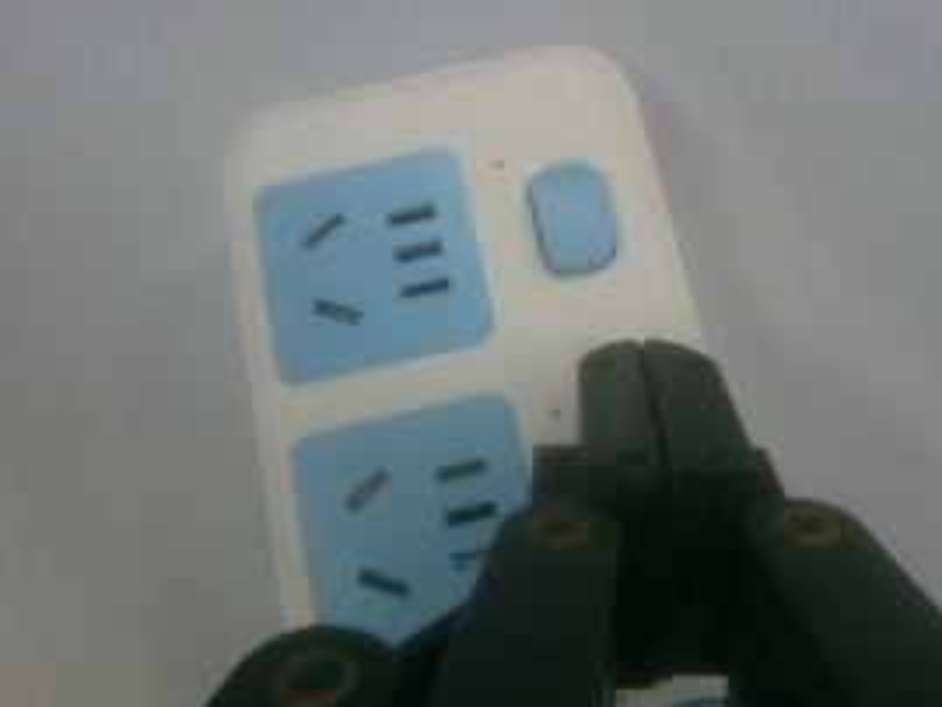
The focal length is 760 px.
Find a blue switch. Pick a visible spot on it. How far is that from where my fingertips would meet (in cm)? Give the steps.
Where the fingertips would meet: at (633, 397), depth ≈ 11.2 cm
Blue switch: at (572, 218), depth ≈ 12.0 cm
Forward = object depth − fingertip depth = 12.0 − 11.2 = 0.8 cm
Right of the fingertips ≈ -0.9 cm
Down from the fingertips ≈ -2.8 cm
Straight-line distance = √(forward² + right² + down²) = √(0.8² + (-0.9)² + (-2.8)²) = 3.0 cm
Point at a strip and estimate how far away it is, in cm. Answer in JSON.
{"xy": [358, 285], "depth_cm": 12.0}
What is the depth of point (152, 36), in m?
0.162
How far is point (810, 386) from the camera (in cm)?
14.8
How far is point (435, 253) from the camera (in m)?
0.121
